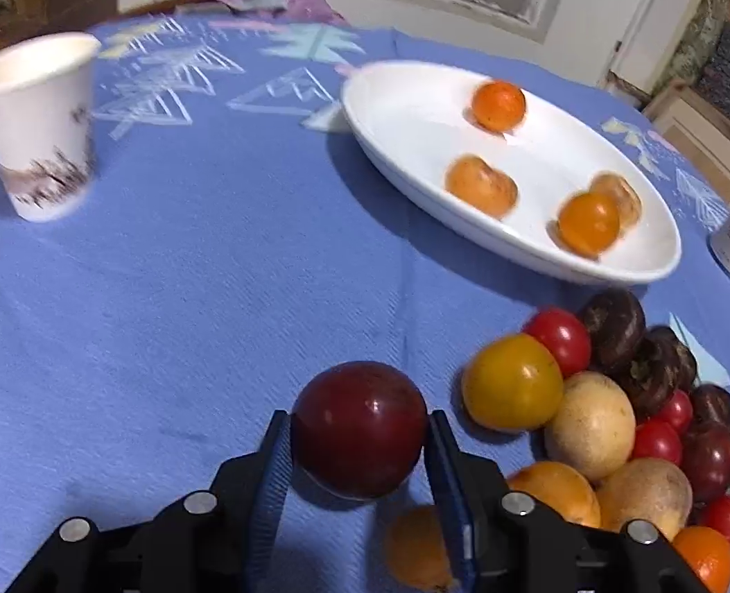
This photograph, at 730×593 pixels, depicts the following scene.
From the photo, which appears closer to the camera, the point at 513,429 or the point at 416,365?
the point at 513,429

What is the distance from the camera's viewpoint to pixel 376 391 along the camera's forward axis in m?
0.108

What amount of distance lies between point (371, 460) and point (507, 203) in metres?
0.160

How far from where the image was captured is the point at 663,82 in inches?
46.38

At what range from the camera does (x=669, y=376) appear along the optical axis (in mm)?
151

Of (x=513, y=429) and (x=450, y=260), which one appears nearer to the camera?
(x=513, y=429)

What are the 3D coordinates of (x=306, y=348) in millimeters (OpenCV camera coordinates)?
(-23, 20, 165)

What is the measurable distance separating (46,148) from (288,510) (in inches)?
7.48

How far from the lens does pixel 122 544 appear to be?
6.5 centimetres

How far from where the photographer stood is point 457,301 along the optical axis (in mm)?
199

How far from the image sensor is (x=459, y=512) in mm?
75

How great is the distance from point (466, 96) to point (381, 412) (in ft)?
1.066

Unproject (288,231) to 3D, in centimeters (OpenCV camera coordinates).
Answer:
(-3.8, -3.2, 20.5)

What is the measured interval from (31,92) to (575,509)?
0.840 feet

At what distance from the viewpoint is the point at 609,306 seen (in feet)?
0.586

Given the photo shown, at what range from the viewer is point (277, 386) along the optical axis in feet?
0.495

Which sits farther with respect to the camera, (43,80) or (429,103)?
(429,103)

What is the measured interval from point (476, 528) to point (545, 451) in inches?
4.08

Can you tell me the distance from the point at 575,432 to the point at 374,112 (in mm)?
237

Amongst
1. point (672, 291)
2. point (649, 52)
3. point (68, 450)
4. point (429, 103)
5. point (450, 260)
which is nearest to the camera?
point (68, 450)

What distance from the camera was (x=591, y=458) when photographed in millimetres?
135

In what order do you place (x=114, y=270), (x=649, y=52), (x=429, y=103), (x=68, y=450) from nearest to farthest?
(x=68, y=450) → (x=114, y=270) → (x=429, y=103) → (x=649, y=52)

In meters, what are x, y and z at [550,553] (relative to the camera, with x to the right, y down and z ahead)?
(0.033, 0.044, 0.060)
